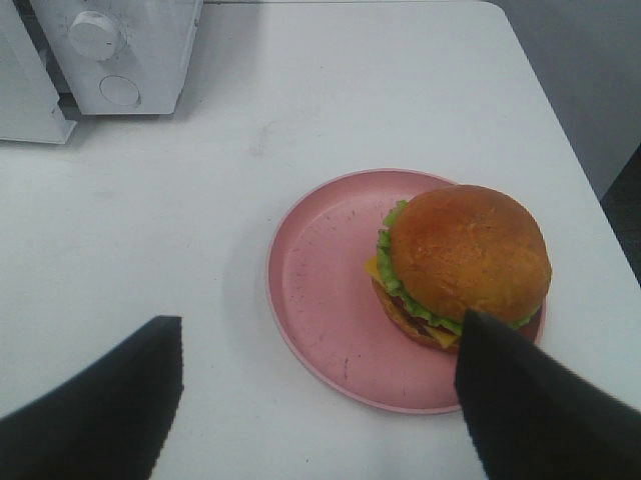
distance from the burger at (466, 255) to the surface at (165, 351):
23.7 centimetres
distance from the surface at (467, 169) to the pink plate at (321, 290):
20.1 centimetres
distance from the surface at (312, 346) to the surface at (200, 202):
17.7 centimetres
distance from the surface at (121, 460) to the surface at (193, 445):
26.9 centimetres
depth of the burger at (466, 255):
30.8 centimetres
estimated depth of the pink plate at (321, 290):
39.5 centimetres
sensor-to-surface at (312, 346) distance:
36.6 centimetres
